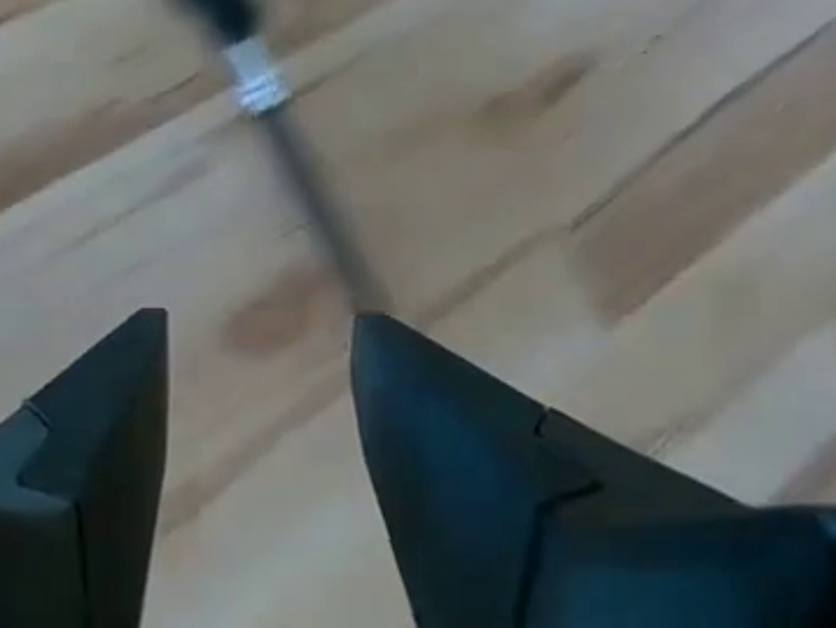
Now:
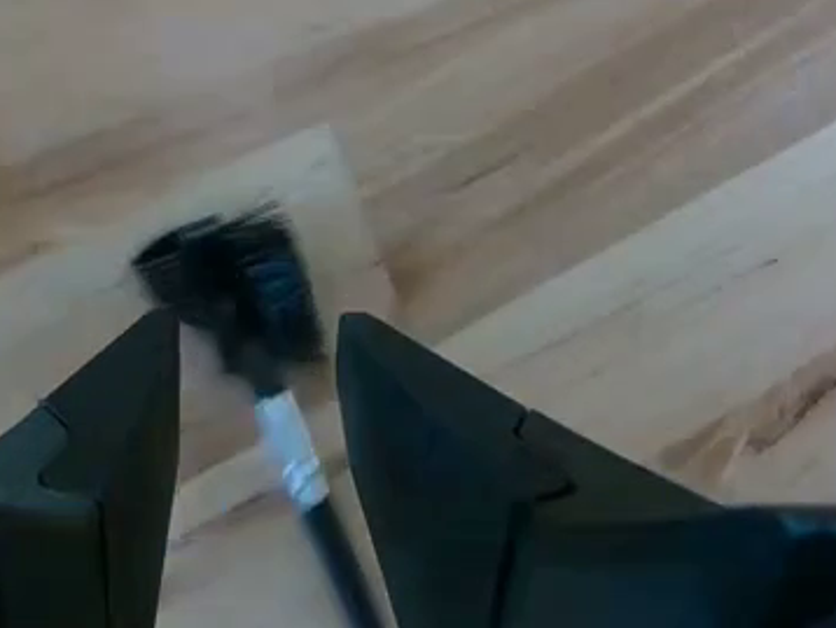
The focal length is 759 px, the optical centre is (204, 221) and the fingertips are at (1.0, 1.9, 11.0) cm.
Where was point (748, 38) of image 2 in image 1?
out of view
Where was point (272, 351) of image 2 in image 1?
[234, 28]
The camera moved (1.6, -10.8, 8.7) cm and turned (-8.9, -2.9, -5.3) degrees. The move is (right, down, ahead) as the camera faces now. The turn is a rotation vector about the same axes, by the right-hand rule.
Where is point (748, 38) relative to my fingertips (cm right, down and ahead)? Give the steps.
Match in image 1: out of view, so can't triangulate
Estimated depth ≈ 13.3 cm
Right of the camera ≈ 9.7 cm
Down from the camera ≈ -3.3 cm
Offset = (right, down, depth) - fingertips = (9.7, -3.3, 13.3) - (1.0, 1.9, 11.0) = (8.7, -5.2, 2.3) cm
Between the fingers? no
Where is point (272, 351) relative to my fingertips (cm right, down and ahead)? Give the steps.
Match in image 1: (234, 28)
Lens distortion: small
Without the rotation = (234, 28) rotated by (8.9, 2.9, 5.3) degrees = (300, -99)
Parallax in y = -99 - 351 = -450 px
Pixels from centre = -99 - 221 = -320 px
Depth = (focal length × move down - pixels from centre × move ahead) / parallax = (759 × (-10.8) - (-320) × 8.7) / (-450) = (-8197.2 - (-2784)) / (-450) = -5413.2 / (-450) = 12.0 cm
Right of the camera = (x - centre x) × depth / focal length = (272 - 204) × 12.0 / 759 = 1.1 cm
Down from the camera = (y - centre y) × depth / focal length = (351 - 221) × 12.0 / 759 = 2.1 cm
Offset = (right, down, depth) - fingertips = (1.1, 2.1, 12.0) - (1.0, 1.9, 11.0) = (0.1, 0.2, 1.0) cm
Between the fingers? maybe
